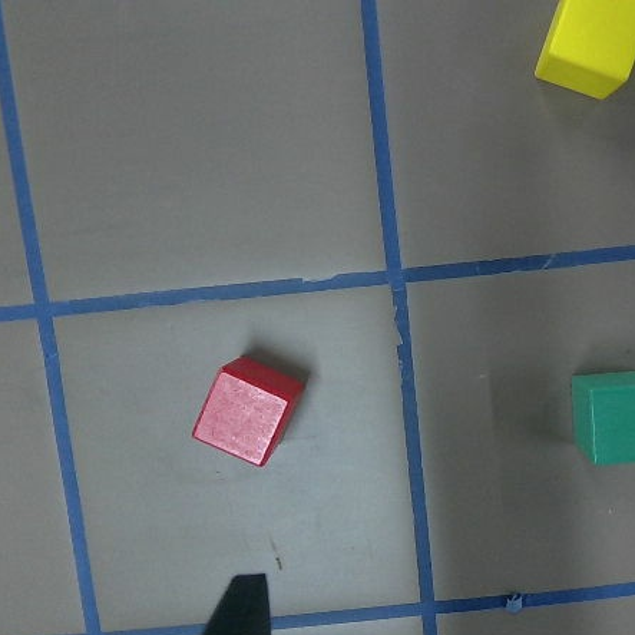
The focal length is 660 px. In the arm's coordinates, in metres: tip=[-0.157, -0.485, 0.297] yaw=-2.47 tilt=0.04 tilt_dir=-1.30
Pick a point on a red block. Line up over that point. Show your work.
Red block: pixel (250, 413)
Going straight down, the gripper lands at: (429, 398)
Error right in the image ≈ -0.111 m
Error up in the image ≈ 0.002 m
Image right, in the arm's axes = (cos(yaw), sin(yaw)) = (cos(-2.47), sin(-2.47)) = (-0.783, -0.622)
Image up, in the arm's axes = (-sin(yaw), cos(yaw)) = (0.622, -0.783)
Move = error right * image right + error up * image up = -0.111 * (-0.783, -0.622) + 0.002 * (0.622, -0.783) = (0.088, 0.067) m
Goal = tip + move = (-0.157, -0.485) + (0.088, 0.067) = (-0.069, -0.418) m
Distance to move = sqrt(0.088^2 + 0.067^2) = 0.111 m
Already lined up (within 0.02 m)? 0.111 >= 0.02, so no
